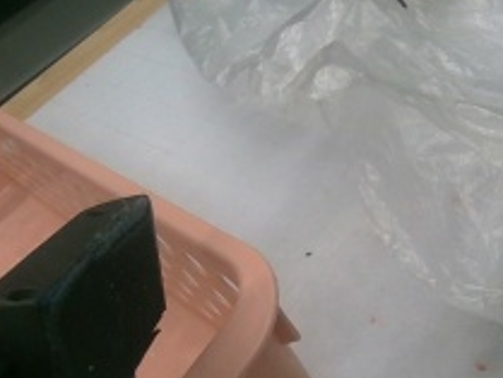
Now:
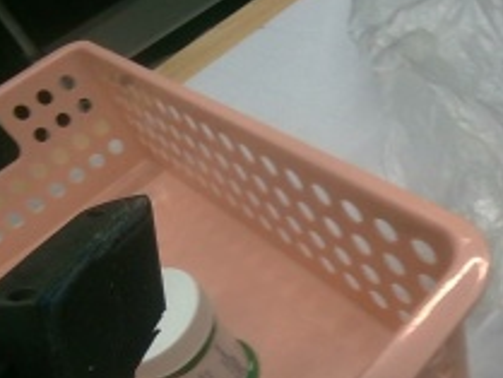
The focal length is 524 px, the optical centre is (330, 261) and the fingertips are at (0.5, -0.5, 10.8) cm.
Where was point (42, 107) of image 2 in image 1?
out of view
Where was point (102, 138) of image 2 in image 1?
out of view
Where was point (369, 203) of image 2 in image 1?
[179, 241]
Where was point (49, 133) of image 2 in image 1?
out of view
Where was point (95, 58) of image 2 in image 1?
out of view
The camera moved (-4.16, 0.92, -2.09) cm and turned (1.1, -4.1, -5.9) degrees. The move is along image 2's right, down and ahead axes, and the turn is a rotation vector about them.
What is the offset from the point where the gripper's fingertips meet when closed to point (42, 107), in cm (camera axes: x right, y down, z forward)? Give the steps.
Match in image 1: out of view, so can't triangulate
Depth by eye ≈ 29.7 cm
Right of the camera ≈ -16.5 cm
Down from the camera ≈ -8.8 cm
Offset = (right, down, depth) - fingertips = (-16.5, -8.8, 29.7) - (0.5, -0.5, 10.8) = (-17.0, -8.3, 18.9) cm
Between the fingers? no
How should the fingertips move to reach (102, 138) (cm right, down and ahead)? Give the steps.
Match in image 1: out of view, so can't triangulate
Depth by eye ≈ 32.2 cm
Right of the camera = (x - centre x) · depth / focal length = (102 - 330) · 32.2 / 524 = -14.0 cm
Down from the camera = (y - centre y) · depth / focal length = (138 - 261) · 32.2 / 524 = -7.6 cm
Offset = (right, down, depth) - fingertips = (-14.0, -7.6, 32.2) - (0.5, -0.5, 10.8) = (-14.5, -7.1, 21.4) cm
Between the fingers? no
